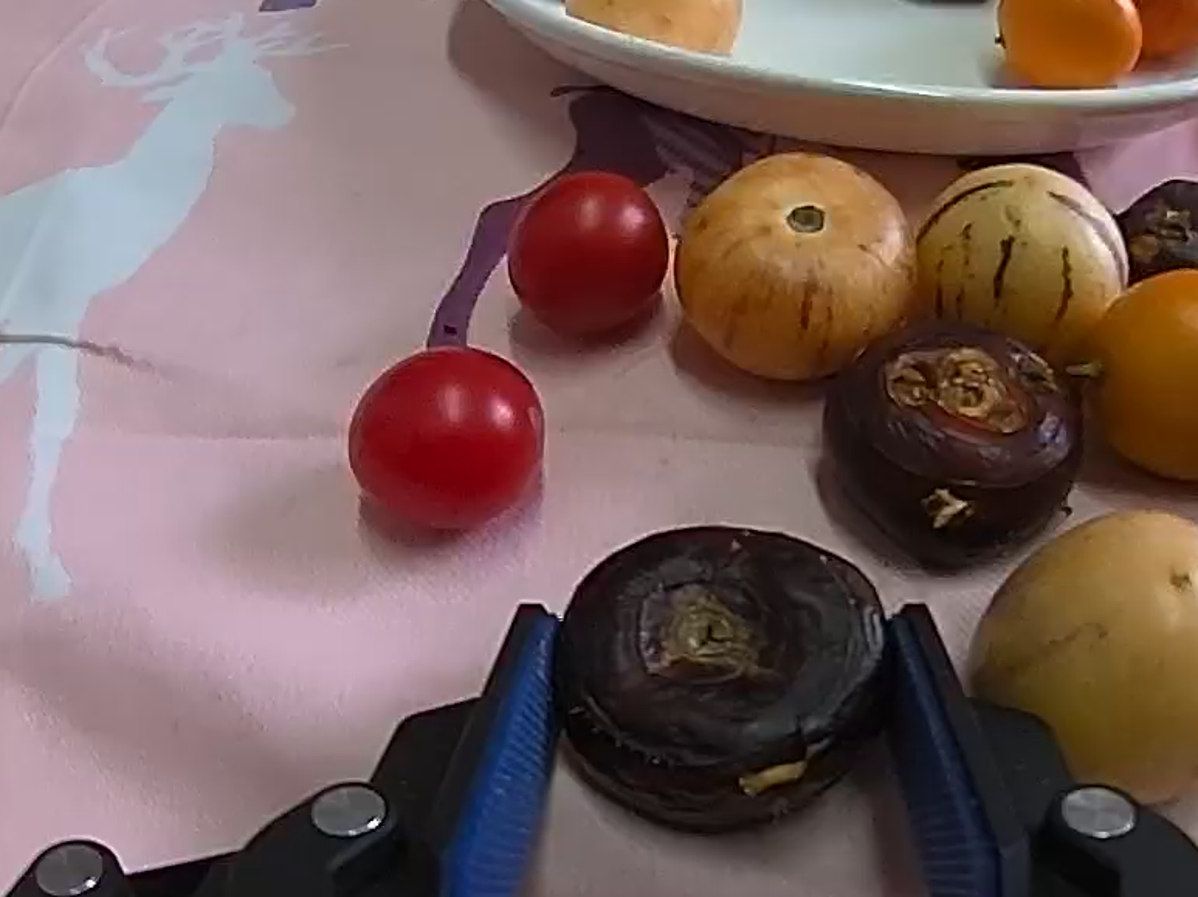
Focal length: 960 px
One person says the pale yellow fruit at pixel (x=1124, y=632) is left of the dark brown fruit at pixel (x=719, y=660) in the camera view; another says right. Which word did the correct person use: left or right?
right
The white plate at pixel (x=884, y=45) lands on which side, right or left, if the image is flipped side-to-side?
left
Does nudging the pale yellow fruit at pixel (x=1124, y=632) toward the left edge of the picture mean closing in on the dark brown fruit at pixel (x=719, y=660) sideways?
yes
